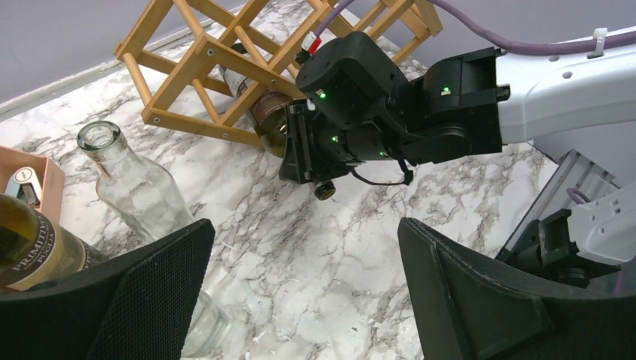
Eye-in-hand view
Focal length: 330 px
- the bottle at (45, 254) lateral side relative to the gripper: left
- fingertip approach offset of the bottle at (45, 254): 0.060m
